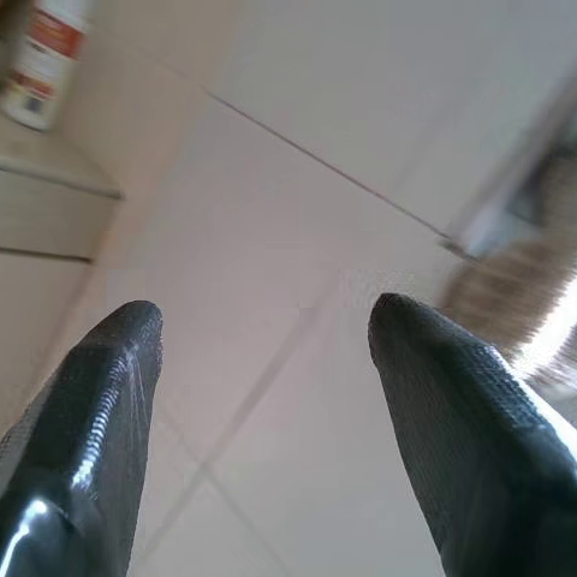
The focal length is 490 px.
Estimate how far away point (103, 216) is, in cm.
47.1
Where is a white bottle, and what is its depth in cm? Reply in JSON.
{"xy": [49, 47], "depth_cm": 45.9}
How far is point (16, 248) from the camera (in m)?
0.423
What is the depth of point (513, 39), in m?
0.277
